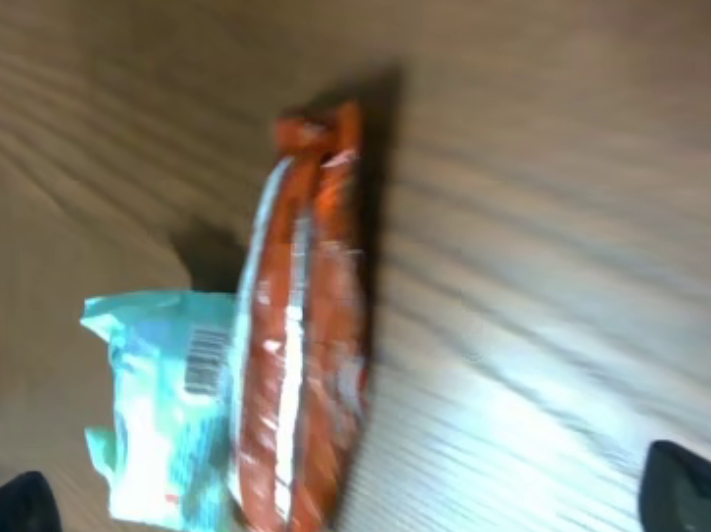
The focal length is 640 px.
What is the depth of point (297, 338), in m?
0.200
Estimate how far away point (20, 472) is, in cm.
40.6
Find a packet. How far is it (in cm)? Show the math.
Location: (164, 452)
Edge pixels: (154, 525), (158, 292)
Apparent span = √((158 − 154)² + (525 − 292)²) = 233 px
Actual span ≈ 9.0 cm
Depth = focal length × actual span / apparent span = 640 × 9.0 / 233 = 24.7 cm
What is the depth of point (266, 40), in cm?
21.8
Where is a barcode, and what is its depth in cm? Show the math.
Location: (207, 350)
Edge pixels: (199, 393), (210, 329)
Apparent span = √((210 − 199)² + (393 − 329)²) = 65 px
Actual span ≈ 2.2 cm
Depth = focal length × actual span / apparent span = 640 × 2.2 / 65 = 21.7 cm
